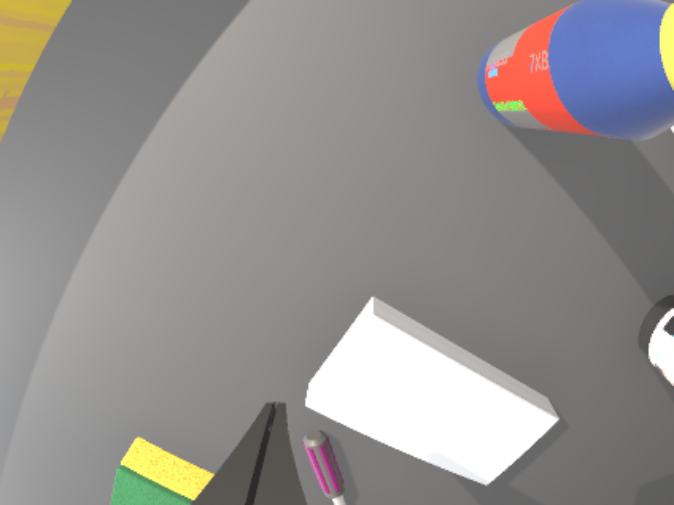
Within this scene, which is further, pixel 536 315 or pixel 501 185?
pixel 536 315

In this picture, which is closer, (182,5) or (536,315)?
(182,5)

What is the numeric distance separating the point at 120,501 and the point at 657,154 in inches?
18.54

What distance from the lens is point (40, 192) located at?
225mm

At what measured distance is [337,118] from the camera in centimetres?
20.3

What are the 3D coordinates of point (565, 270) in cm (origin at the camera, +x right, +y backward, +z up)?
(13.8, -22.1, -1.0)

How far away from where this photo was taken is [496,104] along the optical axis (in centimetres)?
17.7

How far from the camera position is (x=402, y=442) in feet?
0.776

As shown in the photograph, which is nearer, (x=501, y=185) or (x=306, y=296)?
(x=501, y=185)

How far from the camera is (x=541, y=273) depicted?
0.223m

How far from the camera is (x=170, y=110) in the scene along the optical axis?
20.6 cm

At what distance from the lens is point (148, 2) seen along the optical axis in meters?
0.186

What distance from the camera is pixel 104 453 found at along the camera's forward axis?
11.83 inches

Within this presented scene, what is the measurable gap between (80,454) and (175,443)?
128mm

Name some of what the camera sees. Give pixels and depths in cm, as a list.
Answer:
- screwdriver (329,475): 26.2 cm
- bottle (619,65): 8.1 cm
- sponge (156,485): 25.4 cm
- box (428,396): 22.4 cm

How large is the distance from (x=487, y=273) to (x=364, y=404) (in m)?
0.104

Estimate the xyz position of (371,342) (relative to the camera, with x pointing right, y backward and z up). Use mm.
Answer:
(18, -214, -48)

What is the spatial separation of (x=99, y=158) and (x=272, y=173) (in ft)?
0.366
